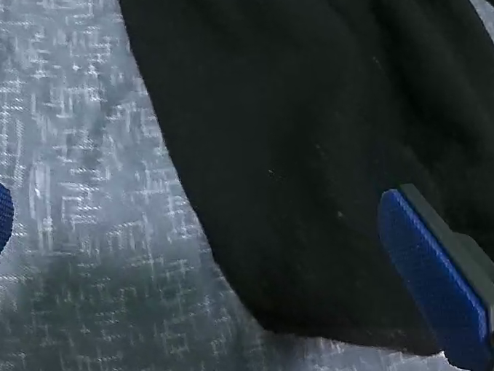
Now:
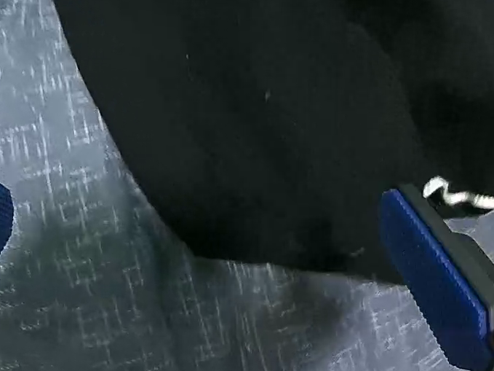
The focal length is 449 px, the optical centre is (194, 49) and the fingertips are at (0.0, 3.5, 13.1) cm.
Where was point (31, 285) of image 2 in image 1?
[134, 353]
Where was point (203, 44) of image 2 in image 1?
[282, 159]
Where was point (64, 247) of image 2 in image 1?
[163, 323]
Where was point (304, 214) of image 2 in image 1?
[350, 289]
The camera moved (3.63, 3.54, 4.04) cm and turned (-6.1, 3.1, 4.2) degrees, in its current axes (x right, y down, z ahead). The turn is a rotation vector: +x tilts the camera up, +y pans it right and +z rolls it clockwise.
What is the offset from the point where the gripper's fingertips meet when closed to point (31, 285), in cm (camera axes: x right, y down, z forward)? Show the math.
In image 1: (134, 353)
Lens distortion: too large to triangulate
Depth by eye ≈ 15.6 cm
Right of the camera ≈ -6.6 cm
Down from the camera ≈ 9.6 cm
Offset = (right, down, depth) - fingertips = (-6.6, 9.6, 15.6) - (0.0, 3.5, 13.1) = (-6.6, 6.1, 2.5) cm
Between the fingers? no
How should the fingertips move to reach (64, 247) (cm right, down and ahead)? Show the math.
In image 1: (163, 323)
Lens distortion: too large to triangulate
Depth by eye ≈ 16.8 cm
Right of the camera ≈ -5.4 cm
Down from the camera ≈ 8.2 cm
Offset = (right, down, depth) - fingertips = (-5.4, 8.2, 16.8) - (0.0, 3.5, 13.1) = (-5.4, 4.7, 3.7) cm
Between the fingers? no
